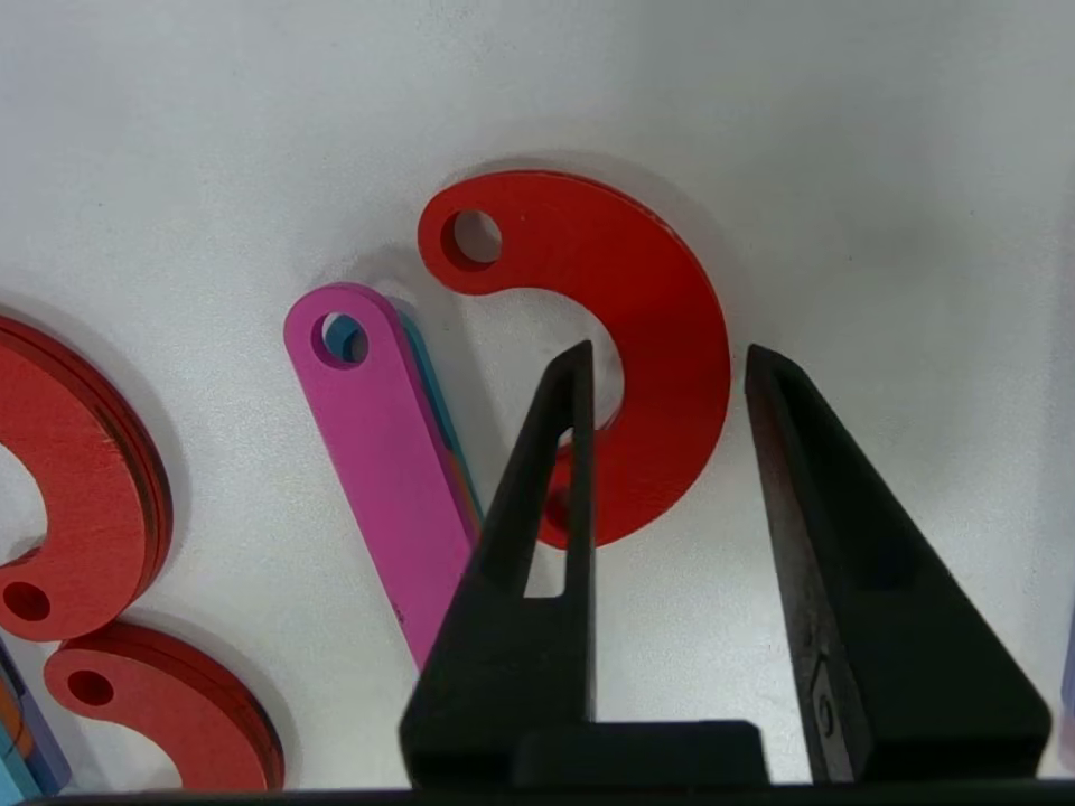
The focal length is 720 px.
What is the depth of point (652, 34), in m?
0.11
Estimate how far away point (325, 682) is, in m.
0.16
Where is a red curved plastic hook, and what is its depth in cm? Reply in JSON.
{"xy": [131, 678], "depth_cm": 15.2}
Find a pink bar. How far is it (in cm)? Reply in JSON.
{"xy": [365, 395], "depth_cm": 12.4}
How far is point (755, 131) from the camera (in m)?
0.12
